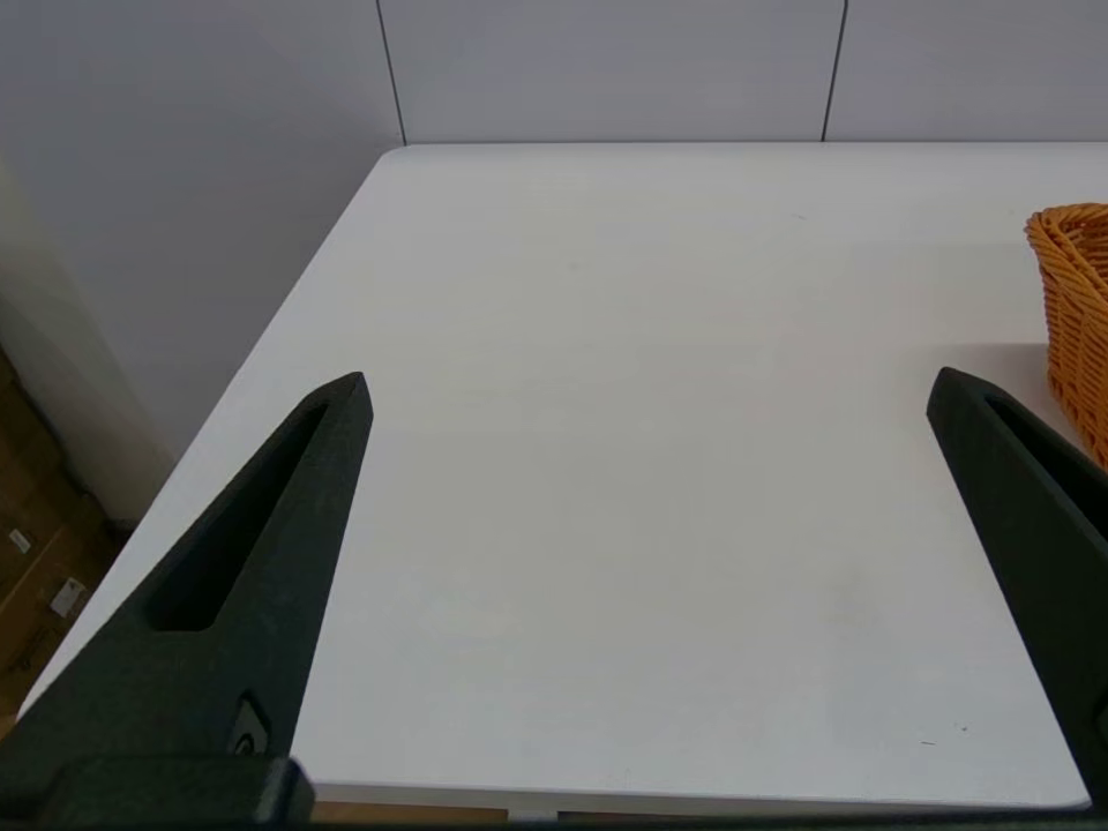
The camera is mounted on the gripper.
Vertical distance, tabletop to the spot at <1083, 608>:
210 mm.
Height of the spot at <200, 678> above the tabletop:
221 mm.
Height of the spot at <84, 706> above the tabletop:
222 mm.
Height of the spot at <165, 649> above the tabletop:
221 mm.
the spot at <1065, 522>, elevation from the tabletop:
215 mm.
